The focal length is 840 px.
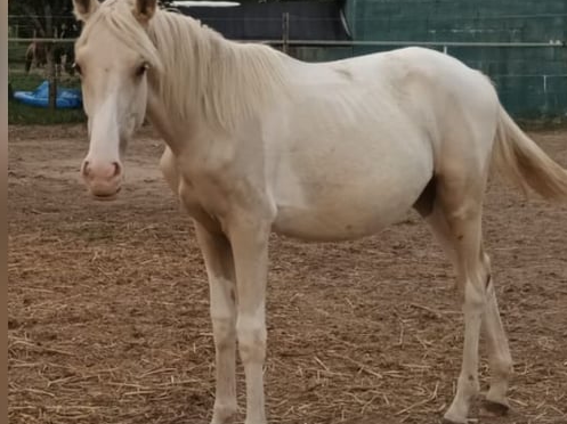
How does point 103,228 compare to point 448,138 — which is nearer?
point 448,138

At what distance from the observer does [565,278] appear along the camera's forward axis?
5533 mm

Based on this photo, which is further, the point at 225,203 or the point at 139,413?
the point at 139,413

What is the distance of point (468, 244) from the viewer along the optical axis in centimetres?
345

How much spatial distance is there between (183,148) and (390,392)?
1.64 meters

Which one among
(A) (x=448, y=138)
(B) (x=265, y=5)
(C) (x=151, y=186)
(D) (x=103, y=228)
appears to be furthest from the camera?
(B) (x=265, y=5)

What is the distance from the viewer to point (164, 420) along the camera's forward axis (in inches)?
139

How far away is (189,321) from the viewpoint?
4778mm

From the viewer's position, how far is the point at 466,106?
3431 mm

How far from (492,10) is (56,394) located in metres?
13.7

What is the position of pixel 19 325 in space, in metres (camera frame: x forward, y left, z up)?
(4.67, 1.44, -0.62)

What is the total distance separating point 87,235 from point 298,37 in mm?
10773

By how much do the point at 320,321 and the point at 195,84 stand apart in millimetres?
2277

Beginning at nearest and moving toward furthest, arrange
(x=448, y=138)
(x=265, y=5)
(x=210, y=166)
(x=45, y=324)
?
1. (x=210, y=166)
2. (x=448, y=138)
3. (x=45, y=324)
4. (x=265, y=5)

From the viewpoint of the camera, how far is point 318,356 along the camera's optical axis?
4.22 m

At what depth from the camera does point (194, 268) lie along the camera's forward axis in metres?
5.85

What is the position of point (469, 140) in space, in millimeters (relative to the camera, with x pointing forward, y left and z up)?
(3405, -756, 290)

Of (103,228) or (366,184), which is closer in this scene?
(366,184)

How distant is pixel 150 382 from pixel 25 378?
565 mm

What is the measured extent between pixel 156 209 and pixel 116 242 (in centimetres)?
125

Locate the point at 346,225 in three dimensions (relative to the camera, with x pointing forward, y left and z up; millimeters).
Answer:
(3087, -230, -48)

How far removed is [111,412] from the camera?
3.60 meters

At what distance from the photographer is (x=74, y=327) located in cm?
468
